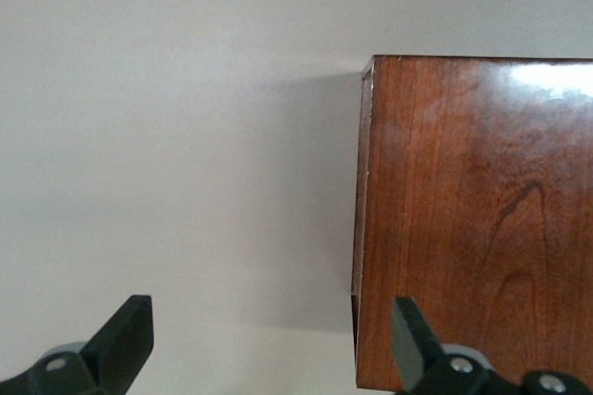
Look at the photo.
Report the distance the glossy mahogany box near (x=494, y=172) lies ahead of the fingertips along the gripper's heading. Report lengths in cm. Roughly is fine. approx. 22 cm
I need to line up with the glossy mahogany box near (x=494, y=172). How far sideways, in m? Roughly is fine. right: 0.20 m
